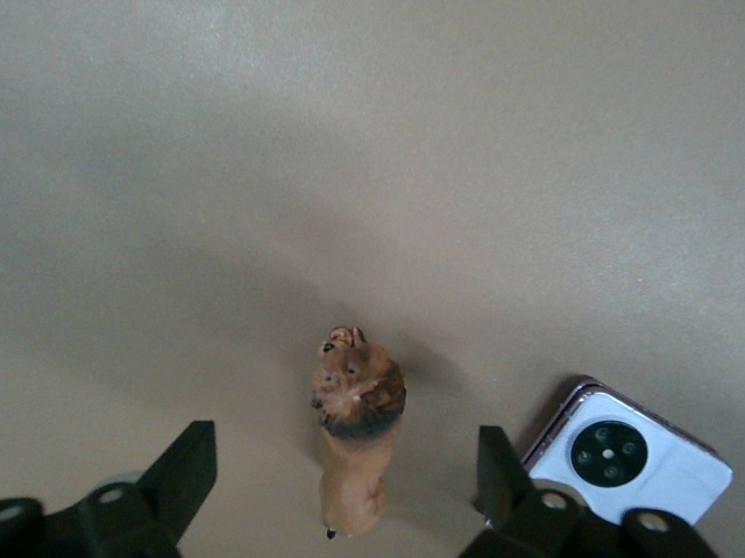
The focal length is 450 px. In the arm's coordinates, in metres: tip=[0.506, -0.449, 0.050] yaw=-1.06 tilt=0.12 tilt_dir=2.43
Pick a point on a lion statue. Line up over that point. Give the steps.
Lion statue: pixel (354, 448)
Going straight down, the gripper lands at: (347, 454)
Gap right in the picture ≈ 0.003 m
Gap up in the picture ≈ 0.006 m
Picture right, in the arm's axes = (cos(yaw), sin(yaw)) = (cos(-1.06), sin(-1.06)) = (0.489, -0.872)
Picture up, in the arm's axes = (-sin(yaw), cos(yaw)) = (0.872, 0.489)
Move = gap right × picture right + gap up × picture up = 0.003 × (0.489, -0.872) + 0.006 × (0.872, 0.489) = (0.007, 0.000) m
New position = tip + move = (0.506, -0.449) + (0.007, 0.000) = (0.513, -0.449) m
Length of the move = √(0.007² + 0.000²) = 0.007 m
Already lined up (within 0.02 m)? 0.007 < 0.02, so yes
